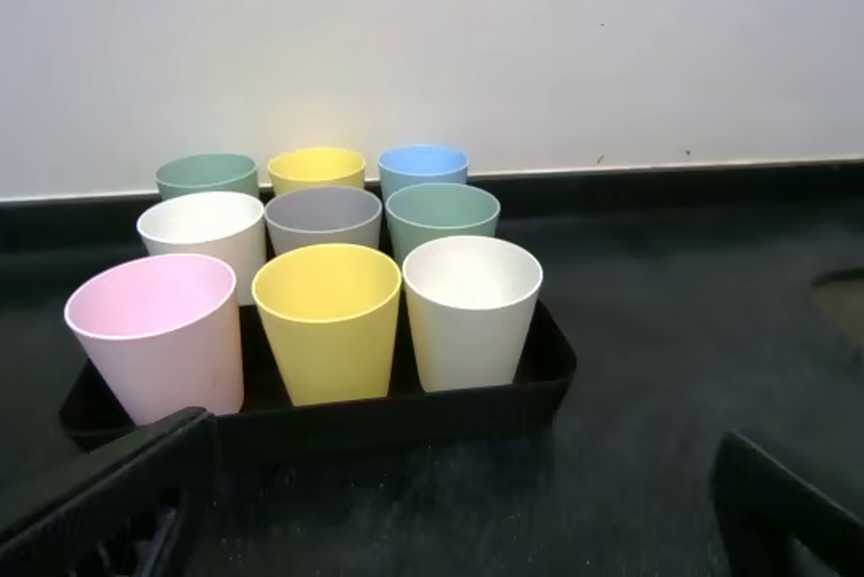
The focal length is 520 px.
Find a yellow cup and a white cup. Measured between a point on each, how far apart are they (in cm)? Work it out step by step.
Yellow cup: pixel (326, 286), depth ~ 29.3 cm
White cup: pixel (472, 277), depth ~ 31.6 cm
Gap across the image ~ 8.4 cm
Depth gap = 31.6 - 29.3 = 2.3 cm
Straight-line distance = sqrt(gap across the image**2 + depth gap**2) = sqrt(8.4**2 + 2.3**2) = 8.7 cm
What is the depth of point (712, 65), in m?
0.503
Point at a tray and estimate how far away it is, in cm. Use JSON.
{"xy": [277, 431], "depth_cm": 26.3}
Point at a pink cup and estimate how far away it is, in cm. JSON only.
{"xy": [151, 314], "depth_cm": 28.4}
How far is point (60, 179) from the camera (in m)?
0.450
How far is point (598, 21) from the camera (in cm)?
45.7
